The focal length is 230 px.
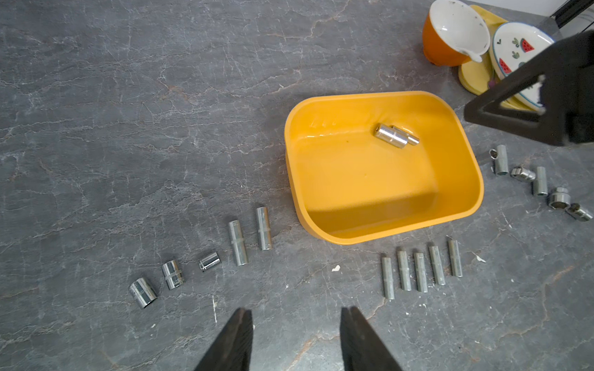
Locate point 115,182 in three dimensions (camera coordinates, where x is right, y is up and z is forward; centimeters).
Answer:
(-20.9, 0.3, 26.6)

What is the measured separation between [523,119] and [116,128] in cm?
43.4

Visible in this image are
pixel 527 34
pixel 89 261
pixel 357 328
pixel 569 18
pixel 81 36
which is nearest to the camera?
pixel 357 328

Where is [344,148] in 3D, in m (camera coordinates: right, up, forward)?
(0.069, 0.050, 0.339)

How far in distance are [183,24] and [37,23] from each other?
177 mm

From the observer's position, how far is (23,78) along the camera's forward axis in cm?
27.7

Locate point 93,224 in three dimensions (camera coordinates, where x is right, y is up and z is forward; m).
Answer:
(-0.220, -0.040, 0.250)

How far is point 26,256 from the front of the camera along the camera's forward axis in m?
0.230

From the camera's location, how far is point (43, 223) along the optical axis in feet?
0.791

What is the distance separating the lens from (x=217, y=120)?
0.315 metres

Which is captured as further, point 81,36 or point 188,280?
point 81,36

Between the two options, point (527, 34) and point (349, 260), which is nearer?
point (349, 260)

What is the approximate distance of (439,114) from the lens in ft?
1.093

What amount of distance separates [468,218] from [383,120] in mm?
190

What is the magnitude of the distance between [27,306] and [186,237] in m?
0.148

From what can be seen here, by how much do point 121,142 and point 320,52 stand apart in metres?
0.318

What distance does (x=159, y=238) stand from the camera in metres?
0.260

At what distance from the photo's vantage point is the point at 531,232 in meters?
0.375

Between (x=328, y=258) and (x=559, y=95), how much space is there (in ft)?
0.796

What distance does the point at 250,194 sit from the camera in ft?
0.968

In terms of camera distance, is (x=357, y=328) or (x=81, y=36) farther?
(x=81, y=36)

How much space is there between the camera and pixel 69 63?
0.966ft

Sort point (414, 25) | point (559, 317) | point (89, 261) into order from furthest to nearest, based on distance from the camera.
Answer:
point (414, 25) > point (559, 317) > point (89, 261)
